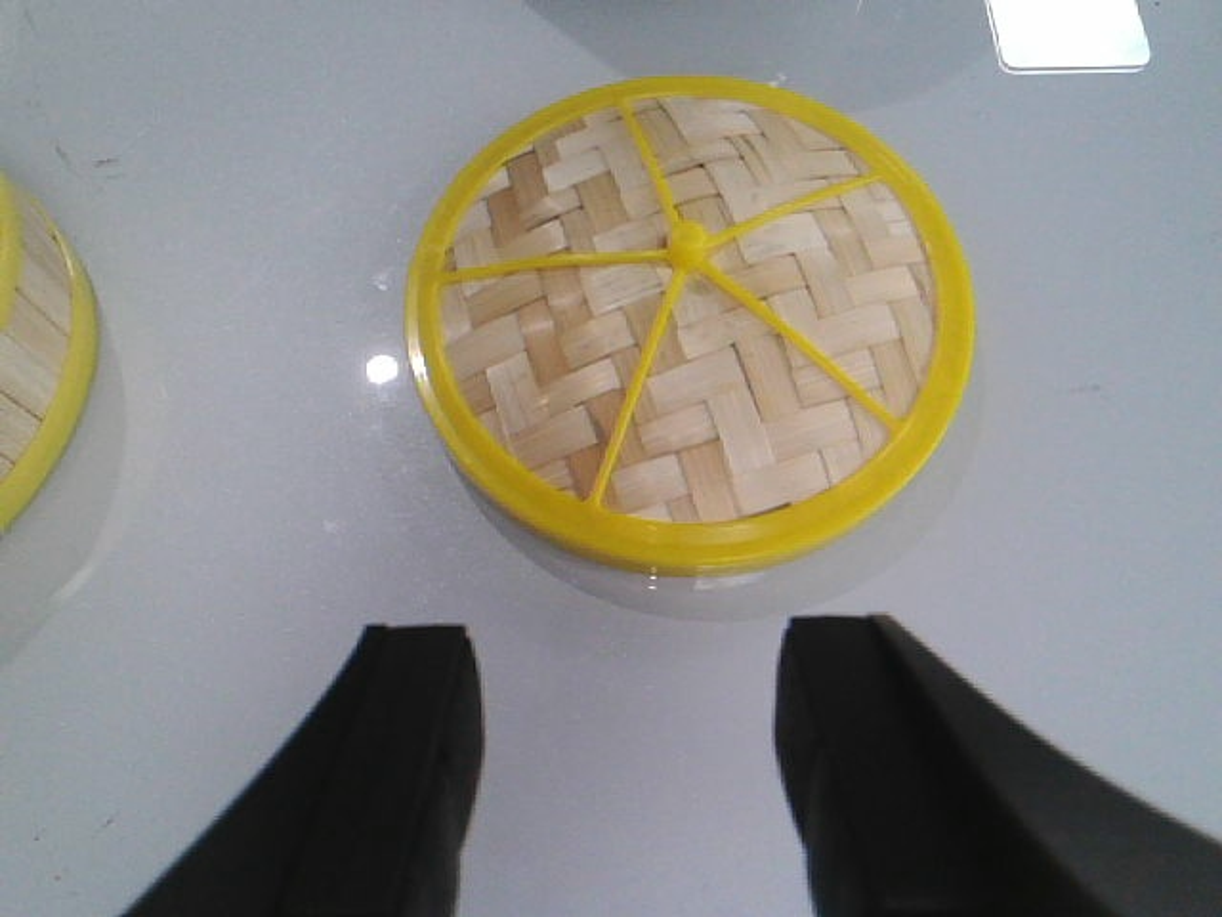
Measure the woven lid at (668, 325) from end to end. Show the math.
True span ≈ 21.6 cm
Endpoints: (407, 325), (970, 325)
Span in pixels = 970 - 407 = 563 px
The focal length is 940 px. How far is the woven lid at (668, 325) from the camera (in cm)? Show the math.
Depth = focal length * true span / span in pixels = 940 * 21.6 / 563 = 36.1 cm
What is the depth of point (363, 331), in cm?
38.7
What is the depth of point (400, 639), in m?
0.103
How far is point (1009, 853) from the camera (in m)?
0.073
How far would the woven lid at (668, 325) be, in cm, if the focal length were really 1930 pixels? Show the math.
Depth = focal length * true span / span in pixels = 1930 * 21.6 / 563 = 74.0 cm
